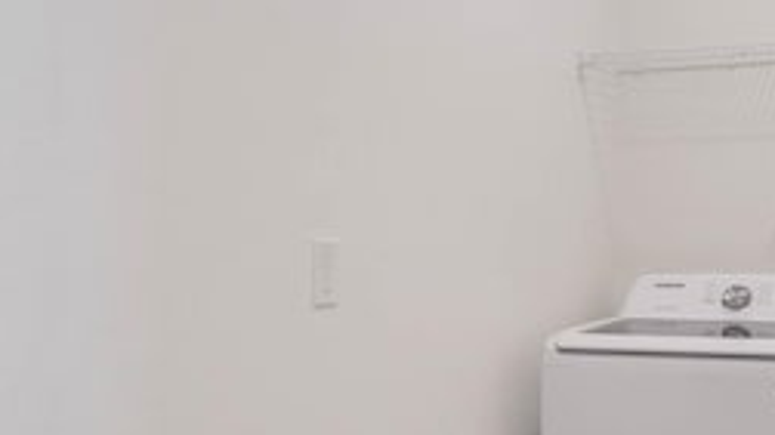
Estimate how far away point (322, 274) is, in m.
1.99
